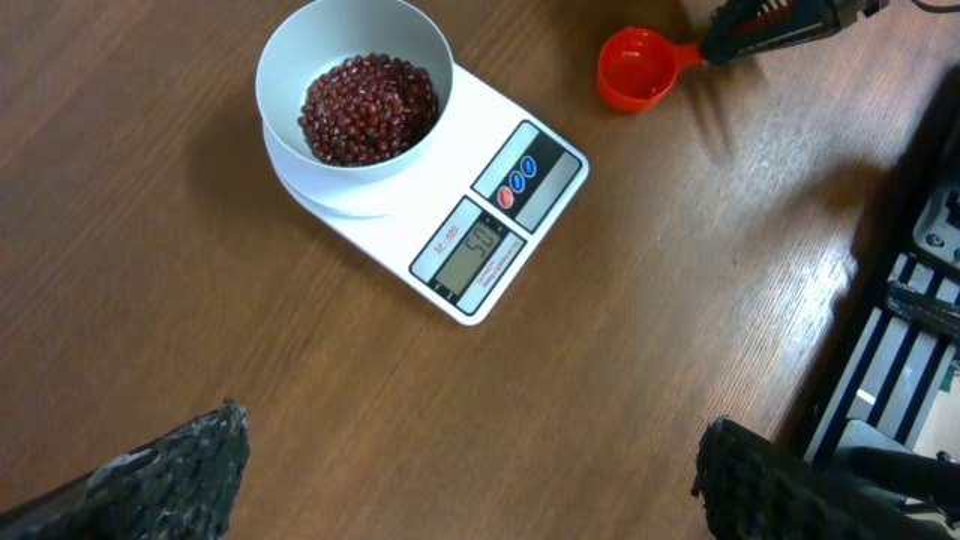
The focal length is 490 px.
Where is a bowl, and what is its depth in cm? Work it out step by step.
Pixel: (335, 30)
Edges: (255, 90), (452, 90)
Apparent span = 452 - 255 = 197 px
True span ≈ 12.0 cm
Depth = focal length × true span / apparent span = 490 × 12.0 / 197 = 29.8 cm
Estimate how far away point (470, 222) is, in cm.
34.5
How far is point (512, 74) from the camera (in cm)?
39.1
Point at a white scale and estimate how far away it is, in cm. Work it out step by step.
Pixel: (447, 222)
Edges: (357, 247), (480, 82)
Apparent span = √((480 - 357)² + (247 - 82)²) = 206 px
True span ≈ 15.2 cm
Depth = focal length × true span / apparent span = 490 × 15.2 / 206 = 36.2 cm
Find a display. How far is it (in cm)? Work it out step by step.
Pixel: (477, 246)
Edges: (445, 287), (491, 228)
Apparent span = √((491 - 445)² + (287 - 228)²) = 75 px
True span ≈ 5.3 cm
Depth = focal length × true span / apparent span = 490 × 5.3 / 75 = 34.6 cm
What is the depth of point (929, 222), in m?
0.345
